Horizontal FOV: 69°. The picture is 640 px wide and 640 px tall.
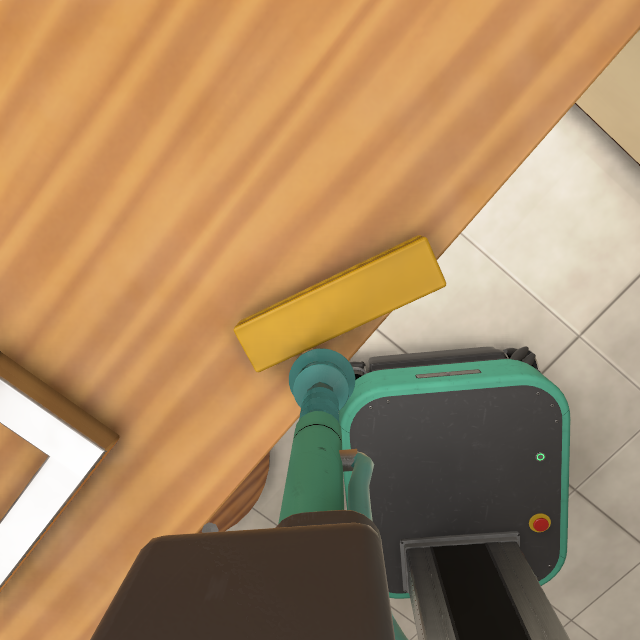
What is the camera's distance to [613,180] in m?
1.11

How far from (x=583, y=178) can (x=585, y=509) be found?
91.3 centimetres

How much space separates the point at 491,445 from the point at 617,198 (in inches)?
26.57

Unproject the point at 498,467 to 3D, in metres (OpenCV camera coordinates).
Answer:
(0.389, 0.322, 1.014)

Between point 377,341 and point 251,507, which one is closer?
point 377,341

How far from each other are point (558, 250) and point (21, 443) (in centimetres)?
119.4

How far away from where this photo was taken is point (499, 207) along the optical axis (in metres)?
1.14

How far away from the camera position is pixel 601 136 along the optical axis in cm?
109.2

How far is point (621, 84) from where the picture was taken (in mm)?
869

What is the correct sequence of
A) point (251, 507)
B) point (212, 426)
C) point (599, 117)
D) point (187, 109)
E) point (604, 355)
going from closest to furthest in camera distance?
point (187, 109) < point (212, 426) < point (599, 117) < point (604, 355) < point (251, 507)

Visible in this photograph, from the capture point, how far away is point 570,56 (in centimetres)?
22.4

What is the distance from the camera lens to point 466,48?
8.84 inches

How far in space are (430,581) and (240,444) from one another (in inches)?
33.85

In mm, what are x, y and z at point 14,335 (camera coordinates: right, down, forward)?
(-175, 9, 266)

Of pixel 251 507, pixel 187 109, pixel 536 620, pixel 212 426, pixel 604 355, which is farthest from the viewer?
pixel 251 507

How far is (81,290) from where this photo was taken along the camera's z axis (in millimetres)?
258

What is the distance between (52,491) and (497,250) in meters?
1.11

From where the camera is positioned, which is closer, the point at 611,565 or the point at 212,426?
the point at 212,426

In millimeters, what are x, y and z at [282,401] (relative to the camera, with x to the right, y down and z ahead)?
(-22, 47, 271)

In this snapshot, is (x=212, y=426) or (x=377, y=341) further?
(x=377, y=341)

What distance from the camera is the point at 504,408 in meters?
0.98

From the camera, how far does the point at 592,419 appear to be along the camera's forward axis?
1.26m

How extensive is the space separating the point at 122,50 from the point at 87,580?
0.32 m
